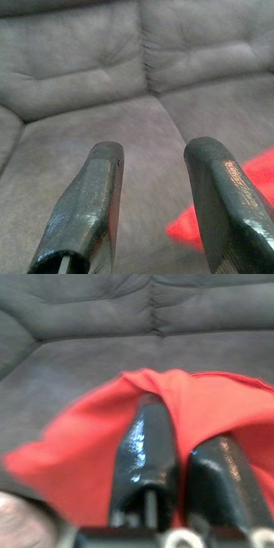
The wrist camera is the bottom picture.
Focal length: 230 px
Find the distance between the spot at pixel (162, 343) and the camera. about 707 mm
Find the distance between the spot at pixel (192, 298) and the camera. about 665 mm
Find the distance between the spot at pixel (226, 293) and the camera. about 629 mm
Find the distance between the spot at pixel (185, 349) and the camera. about 628 mm
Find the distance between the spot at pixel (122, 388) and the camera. about 98 mm
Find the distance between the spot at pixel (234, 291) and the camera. about 622 mm
